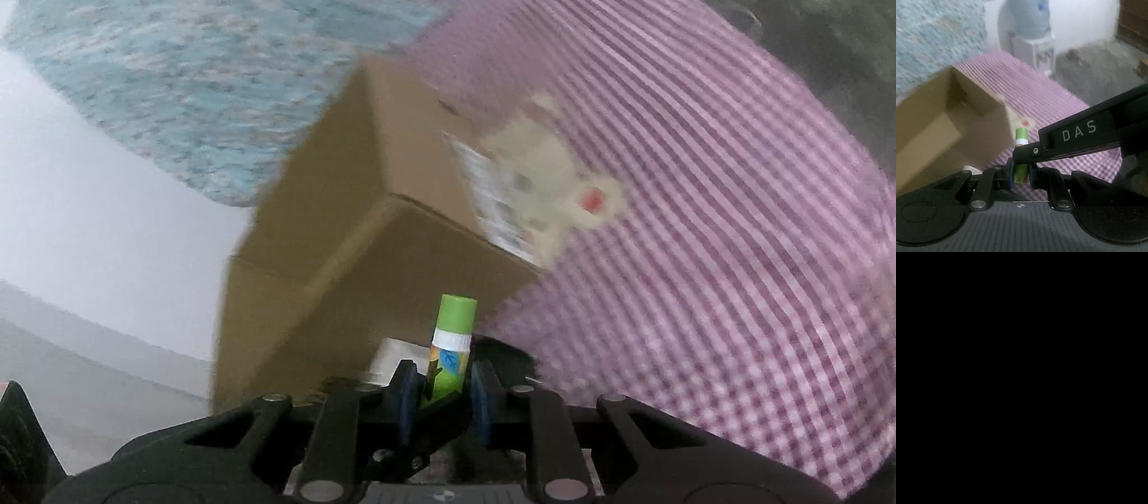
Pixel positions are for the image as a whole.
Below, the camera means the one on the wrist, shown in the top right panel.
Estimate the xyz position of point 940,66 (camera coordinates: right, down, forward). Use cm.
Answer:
(-53.1, -39.2, 78.3)

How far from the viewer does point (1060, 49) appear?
4.389 ft

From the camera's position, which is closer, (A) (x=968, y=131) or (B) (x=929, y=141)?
(A) (x=968, y=131)

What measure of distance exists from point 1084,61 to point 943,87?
4.645 feet

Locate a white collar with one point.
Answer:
[1021,141]

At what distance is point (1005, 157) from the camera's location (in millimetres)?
263

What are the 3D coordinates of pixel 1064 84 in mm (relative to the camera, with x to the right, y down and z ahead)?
(335, -328, 1079)

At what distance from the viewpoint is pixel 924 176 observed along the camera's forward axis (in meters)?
0.162

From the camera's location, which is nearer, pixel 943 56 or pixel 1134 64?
pixel 943 56

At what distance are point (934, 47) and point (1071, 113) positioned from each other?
0.876m

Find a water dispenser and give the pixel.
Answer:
(1032, 36)

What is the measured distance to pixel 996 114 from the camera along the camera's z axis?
0.665ft

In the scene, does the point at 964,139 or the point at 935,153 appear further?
the point at 935,153

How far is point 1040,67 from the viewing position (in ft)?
3.408

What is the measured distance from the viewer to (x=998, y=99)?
0.196 m

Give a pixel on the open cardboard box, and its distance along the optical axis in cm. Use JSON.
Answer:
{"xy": [930, 131], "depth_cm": 31.4}

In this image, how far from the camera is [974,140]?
0.200 meters

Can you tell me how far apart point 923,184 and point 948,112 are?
22.2 centimetres

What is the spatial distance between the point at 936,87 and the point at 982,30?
74.9cm

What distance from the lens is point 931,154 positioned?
10.70 inches
